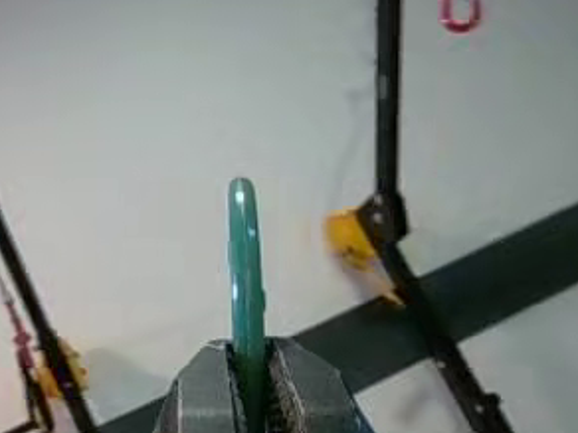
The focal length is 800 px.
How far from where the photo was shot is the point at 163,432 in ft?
0.275

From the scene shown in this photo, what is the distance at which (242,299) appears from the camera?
10.9 centimetres

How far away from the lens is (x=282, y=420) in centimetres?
9.2

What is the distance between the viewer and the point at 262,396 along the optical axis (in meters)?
0.100

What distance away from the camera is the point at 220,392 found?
0.087 m
